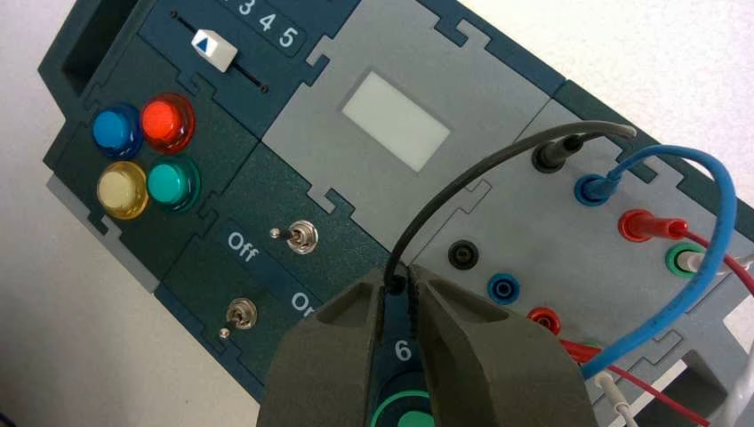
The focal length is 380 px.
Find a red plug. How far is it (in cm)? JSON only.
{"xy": [650, 225], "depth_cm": 14.3}
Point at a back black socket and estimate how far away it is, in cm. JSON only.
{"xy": [552, 157], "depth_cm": 15.5}
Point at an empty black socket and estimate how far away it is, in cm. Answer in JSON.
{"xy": [463, 253], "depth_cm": 17.3}
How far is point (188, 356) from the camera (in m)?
0.31
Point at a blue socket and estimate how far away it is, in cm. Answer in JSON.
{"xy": [503, 288], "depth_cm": 17.0}
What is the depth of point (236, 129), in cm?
19.8
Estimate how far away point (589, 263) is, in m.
0.16
